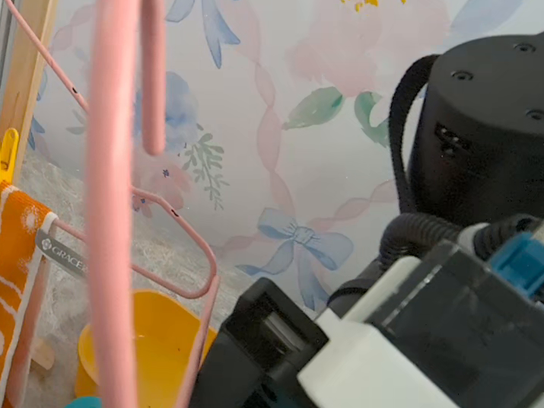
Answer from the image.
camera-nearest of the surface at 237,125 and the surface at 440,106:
the surface at 440,106
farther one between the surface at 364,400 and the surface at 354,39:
the surface at 354,39
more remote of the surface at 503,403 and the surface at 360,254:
the surface at 360,254
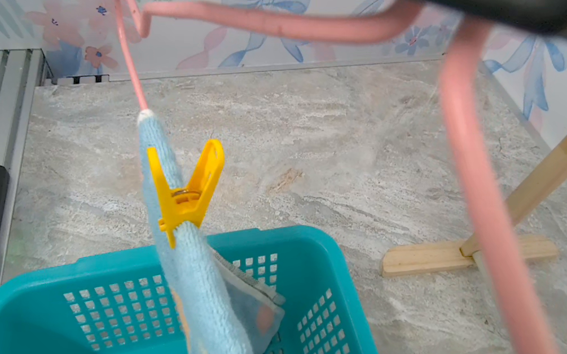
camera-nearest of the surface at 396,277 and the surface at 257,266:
the surface at 257,266
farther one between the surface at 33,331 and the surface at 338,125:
the surface at 338,125
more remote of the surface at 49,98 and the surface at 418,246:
the surface at 49,98
